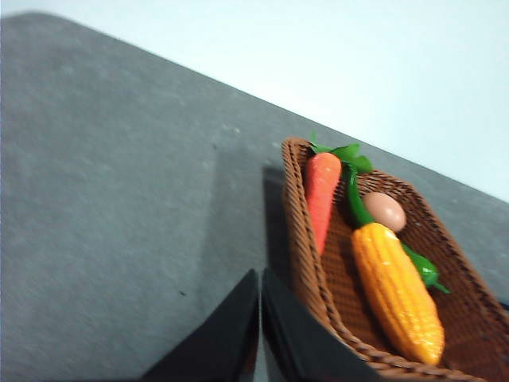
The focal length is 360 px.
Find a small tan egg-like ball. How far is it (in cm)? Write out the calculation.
Pixel: (387, 212)
Opposite edges: (369, 193), (402, 227)
Apparent size = √((402 − 369)² + (227 − 193)²) = 47 px
Actual size ≈ 5.6 cm
Distance from the camera = focal length × actual size ÷ apparent size = 360 × 5.6 ÷ 47 = 42.9 cm
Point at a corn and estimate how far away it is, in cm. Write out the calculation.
Pixel: (402, 304)
Opposite edges: (373, 309), (423, 282)
Apparent size = √((423 − 373)² + (309 − 282)²) = 57 px
Actual size ≈ 4.7 cm
Distance from the camera = focal length × actual size ÷ apparent size = 360 × 4.7 ÷ 57 = 29.7 cm
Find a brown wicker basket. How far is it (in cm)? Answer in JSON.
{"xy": [478, 344], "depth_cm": 30.3}
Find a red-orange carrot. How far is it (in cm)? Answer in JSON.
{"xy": [322, 174], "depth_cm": 39.2}
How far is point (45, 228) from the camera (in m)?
0.262
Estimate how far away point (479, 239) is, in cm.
61.3
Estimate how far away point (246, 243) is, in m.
0.344
